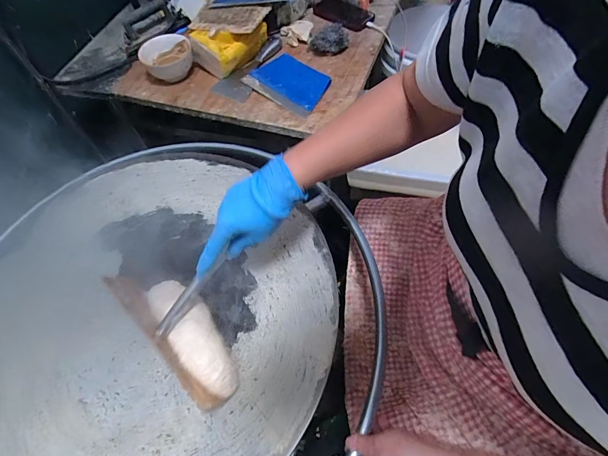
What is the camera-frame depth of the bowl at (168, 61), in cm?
81.1
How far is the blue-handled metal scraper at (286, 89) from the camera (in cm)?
76.7
